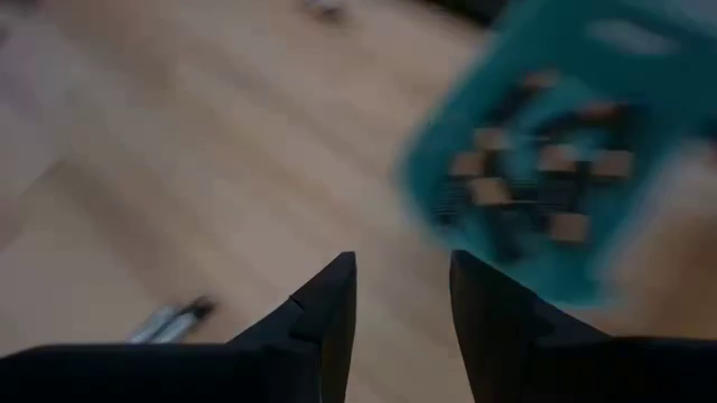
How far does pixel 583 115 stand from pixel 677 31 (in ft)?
0.178

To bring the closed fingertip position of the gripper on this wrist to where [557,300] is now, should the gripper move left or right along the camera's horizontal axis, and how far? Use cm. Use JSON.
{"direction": "right", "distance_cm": 9.0}

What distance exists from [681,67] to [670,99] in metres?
0.016

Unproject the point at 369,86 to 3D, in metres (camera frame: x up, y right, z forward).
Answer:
(0.080, 0.005, 0.251)

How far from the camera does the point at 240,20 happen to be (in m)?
0.287

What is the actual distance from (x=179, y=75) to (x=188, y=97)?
0.079 ft

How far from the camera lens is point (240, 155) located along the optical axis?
247 millimetres

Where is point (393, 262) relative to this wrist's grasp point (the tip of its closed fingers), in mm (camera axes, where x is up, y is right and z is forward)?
(-16, 8, 101)

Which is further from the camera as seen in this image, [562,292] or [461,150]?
[461,150]

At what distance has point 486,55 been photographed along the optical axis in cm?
17.9

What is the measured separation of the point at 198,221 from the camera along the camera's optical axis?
0.772 ft

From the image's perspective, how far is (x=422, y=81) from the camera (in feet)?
0.809

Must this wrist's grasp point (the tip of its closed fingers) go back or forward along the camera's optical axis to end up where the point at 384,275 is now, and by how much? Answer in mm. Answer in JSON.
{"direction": "forward", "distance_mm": 99}

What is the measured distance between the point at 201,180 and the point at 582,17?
247 millimetres

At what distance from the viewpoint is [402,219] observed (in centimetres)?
21.8

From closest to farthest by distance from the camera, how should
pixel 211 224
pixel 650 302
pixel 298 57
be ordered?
pixel 650 302
pixel 211 224
pixel 298 57

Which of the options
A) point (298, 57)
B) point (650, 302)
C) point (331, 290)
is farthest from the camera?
point (298, 57)

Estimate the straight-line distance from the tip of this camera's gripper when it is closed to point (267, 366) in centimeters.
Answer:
7.5

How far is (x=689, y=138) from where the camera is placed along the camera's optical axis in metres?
0.172

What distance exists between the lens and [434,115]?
6.74 inches

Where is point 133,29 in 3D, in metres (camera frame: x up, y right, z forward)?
(0.145, -0.189, 0.300)

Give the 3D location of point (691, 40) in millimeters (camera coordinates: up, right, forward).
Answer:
(77, 156, 171)

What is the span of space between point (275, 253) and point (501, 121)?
0.158 meters

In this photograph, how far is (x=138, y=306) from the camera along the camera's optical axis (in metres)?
0.222

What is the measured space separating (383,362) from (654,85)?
20.7 cm

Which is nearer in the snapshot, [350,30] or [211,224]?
[211,224]

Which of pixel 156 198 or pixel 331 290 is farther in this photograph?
pixel 156 198
